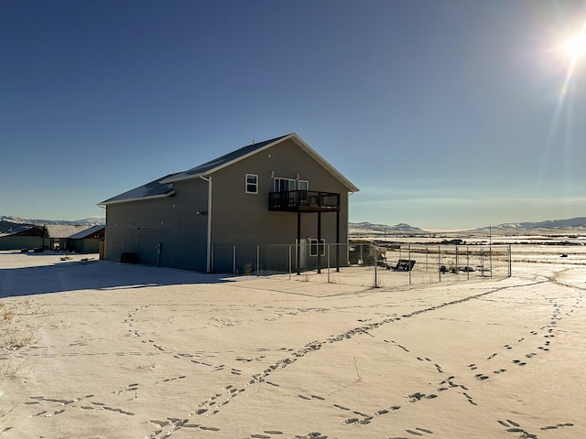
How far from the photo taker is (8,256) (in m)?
40.4

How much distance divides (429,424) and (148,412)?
3.15m

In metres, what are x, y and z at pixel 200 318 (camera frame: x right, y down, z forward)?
(-2.25, 2.43, 10.63)

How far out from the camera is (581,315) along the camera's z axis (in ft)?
37.8

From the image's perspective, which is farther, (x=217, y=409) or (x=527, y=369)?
(x=527, y=369)

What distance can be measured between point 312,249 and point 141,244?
11333 millimetres

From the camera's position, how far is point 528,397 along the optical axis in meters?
5.62

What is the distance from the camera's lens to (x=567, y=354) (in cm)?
763

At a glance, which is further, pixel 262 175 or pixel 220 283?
pixel 262 175

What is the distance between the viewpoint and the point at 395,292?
53.6ft

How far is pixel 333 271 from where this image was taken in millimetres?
26984

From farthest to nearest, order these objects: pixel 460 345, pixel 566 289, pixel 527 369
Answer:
1. pixel 566 289
2. pixel 460 345
3. pixel 527 369

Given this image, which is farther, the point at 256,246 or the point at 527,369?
the point at 256,246

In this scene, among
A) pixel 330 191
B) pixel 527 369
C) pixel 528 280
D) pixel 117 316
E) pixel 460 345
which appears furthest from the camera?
pixel 330 191

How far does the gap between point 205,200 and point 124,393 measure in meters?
18.2

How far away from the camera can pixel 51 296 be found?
14.4 m

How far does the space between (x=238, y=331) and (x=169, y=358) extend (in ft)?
7.47

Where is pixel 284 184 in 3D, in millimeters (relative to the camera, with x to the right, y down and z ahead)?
(-533, -2161, 26672)

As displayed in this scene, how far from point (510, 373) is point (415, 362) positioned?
140cm

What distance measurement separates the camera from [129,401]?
527 centimetres

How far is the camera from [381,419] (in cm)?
488

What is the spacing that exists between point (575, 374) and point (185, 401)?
18.7 feet

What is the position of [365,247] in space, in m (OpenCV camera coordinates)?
(5.89, 2.26, 35.22)
